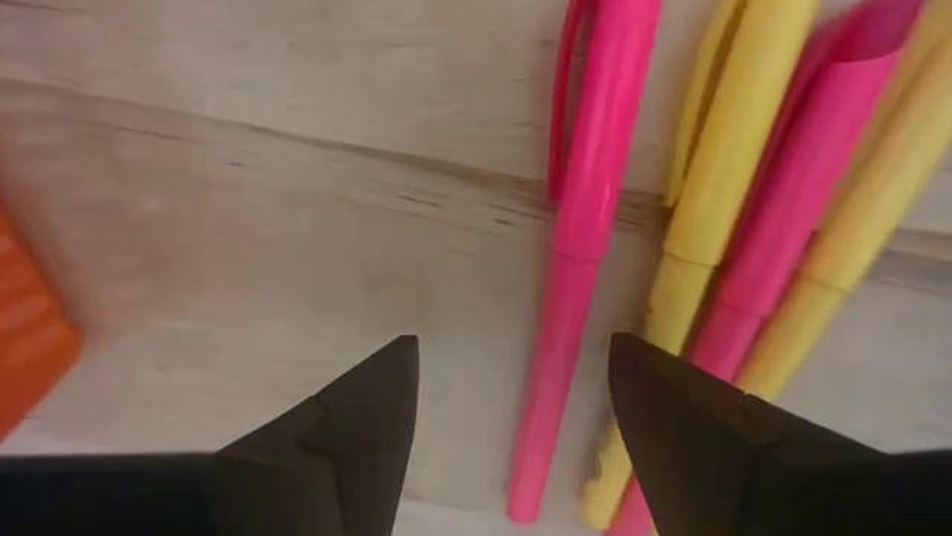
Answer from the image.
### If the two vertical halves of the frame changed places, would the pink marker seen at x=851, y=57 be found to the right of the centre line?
no

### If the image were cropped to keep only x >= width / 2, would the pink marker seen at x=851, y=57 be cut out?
no

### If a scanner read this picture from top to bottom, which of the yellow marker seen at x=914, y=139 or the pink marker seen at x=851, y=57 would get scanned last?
the yellow marker

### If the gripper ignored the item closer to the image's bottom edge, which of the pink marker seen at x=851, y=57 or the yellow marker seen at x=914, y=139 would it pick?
the pink marker

